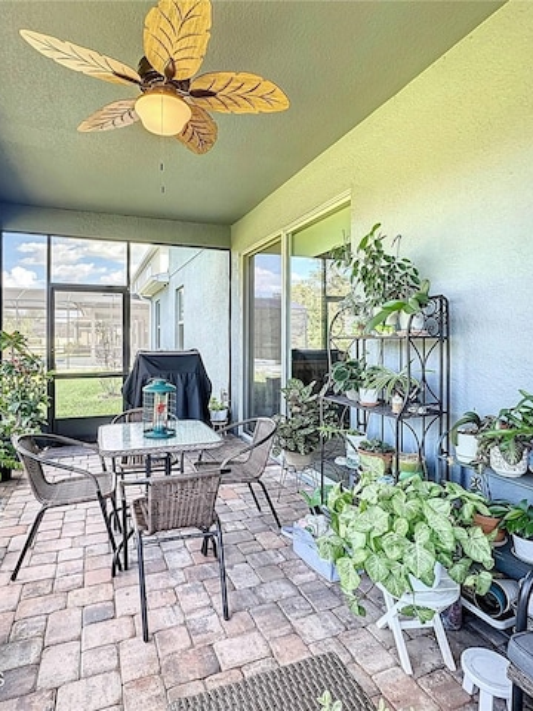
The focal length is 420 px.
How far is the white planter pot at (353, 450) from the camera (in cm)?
297.8
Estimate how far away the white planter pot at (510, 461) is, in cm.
180.7
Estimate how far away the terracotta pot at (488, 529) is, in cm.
191.0
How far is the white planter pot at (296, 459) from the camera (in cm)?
396.3
